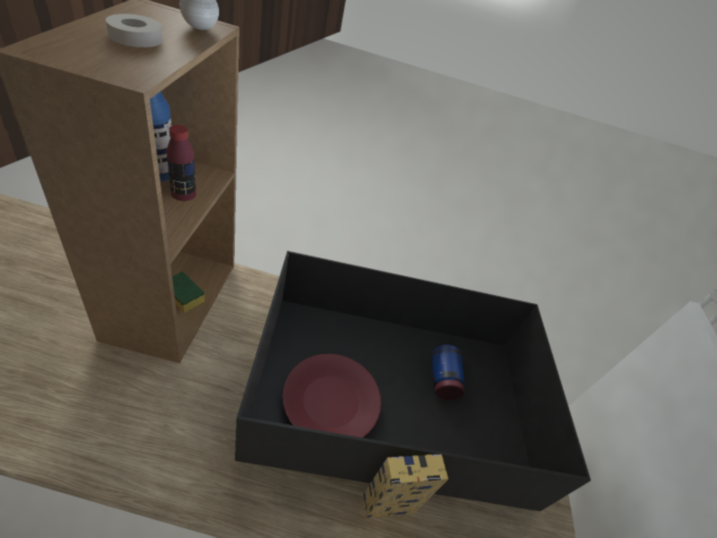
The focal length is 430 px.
Prompt: From where this photo was taken, how far away is the sponge at [186, 292]? Use millimetres. No need to be exact.
Response: 968 millimetres.

Prompt: distance camera the bottle at [181, 164]
Use millimetres. No need to be exact.
Response: 752 millimetres.

Prompt: How much distance lies between the plate at [332, 395] and the sponge at [186, 292], point to point? Use millimetres. No need to be exact.
Response: 403 millimetres.

Prompt: In this picture, how far from the camera is the plate at [332, 395]? Use millimetres. No need to be exact.
Response: 901 millimetres.

Prompt: What's the camera's distance to the point at [149, 323]? Use millimetres. No need to be exact.
Response: 809 millimetres.

Prompt: Tell me which of the point at [332, 400] and the point at [376, 182] sits nearer to the lens.
Response: The point at [332, 400].

Prompt: What's the distance to the point at [286, 304] from the camera position? Use millimetres. No need to be exact.
Response: 1058 millimetres.

Prompt: Please report the distance between the lens and the point at [301, 303]. Use millimetres. No need to be exact.
Response: 1065 millimetres.

